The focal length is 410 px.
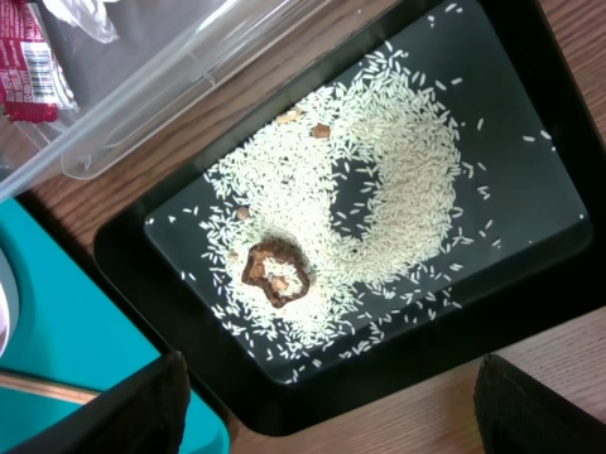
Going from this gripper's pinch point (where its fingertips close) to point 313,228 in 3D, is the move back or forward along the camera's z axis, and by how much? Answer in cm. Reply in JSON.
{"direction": "forward", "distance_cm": 16.7}

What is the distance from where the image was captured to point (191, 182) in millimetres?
267

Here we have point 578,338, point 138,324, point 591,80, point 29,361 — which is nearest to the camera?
point 591,80

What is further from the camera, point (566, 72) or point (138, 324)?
point (138, 324)

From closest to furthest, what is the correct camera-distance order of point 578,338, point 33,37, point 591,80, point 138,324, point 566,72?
point 566,72, point 591,80, point 33,37, point 578,338, point 138,324

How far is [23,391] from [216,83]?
33.2 cm

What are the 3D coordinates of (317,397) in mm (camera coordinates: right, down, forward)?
(11, 124, 298)

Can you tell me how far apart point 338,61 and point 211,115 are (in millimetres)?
84

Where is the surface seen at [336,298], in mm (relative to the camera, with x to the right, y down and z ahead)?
(23, 49, 280)

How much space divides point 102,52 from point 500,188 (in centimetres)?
24.4

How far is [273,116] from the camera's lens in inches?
9.42

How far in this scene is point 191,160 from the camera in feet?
0.861

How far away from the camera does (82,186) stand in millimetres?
288

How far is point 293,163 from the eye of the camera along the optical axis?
0.814ft

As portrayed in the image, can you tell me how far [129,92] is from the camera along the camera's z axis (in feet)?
0.496

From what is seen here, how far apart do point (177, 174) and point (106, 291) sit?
0.379ft

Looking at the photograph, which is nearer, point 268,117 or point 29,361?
point 268,117

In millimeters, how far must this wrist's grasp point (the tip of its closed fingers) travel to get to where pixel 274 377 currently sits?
242

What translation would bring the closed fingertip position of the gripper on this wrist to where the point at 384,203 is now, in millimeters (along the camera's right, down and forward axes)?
(44, -49, 152)

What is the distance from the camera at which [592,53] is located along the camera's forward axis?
197 millimetres

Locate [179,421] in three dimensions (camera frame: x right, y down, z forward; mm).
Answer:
(-28, 44, 95)

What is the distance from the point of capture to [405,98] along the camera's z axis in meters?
0.222

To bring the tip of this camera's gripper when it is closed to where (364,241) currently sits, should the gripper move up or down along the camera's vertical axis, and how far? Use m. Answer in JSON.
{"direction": "up", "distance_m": 0.025}

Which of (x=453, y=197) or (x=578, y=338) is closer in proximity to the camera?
(x=453, y=197)

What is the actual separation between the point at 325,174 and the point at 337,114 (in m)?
0.036

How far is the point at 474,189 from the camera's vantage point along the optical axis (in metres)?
0.235

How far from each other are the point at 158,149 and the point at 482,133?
0.198 metres
